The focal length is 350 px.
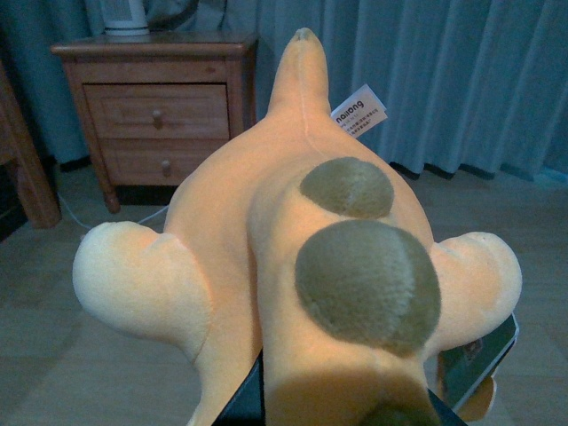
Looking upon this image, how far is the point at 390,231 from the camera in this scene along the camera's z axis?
0.07 m

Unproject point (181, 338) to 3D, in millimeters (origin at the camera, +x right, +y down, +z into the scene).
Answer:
(-36, 43, 124)

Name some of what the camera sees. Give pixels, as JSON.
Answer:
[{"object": "orange plush toy", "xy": [231, 213]}]

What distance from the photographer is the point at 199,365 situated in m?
0.12

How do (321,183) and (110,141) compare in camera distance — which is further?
(110,141)

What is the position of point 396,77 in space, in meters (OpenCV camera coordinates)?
(0.389, -0.484, 1.220)

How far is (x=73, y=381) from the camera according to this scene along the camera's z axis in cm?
68.0

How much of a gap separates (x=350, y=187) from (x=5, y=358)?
92.9cm

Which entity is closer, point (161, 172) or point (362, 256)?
point (362, 256)

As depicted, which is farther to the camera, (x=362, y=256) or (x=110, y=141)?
(x=110, y=141)

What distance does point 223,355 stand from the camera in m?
0.12

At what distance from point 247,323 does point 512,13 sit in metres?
1.41

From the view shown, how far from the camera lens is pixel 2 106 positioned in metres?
0.90

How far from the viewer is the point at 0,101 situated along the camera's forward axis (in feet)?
2.95

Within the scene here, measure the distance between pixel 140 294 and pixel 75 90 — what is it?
1.06 meters

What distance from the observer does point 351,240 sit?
0.06m

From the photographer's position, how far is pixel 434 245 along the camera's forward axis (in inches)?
5.76

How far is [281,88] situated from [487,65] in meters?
1.24
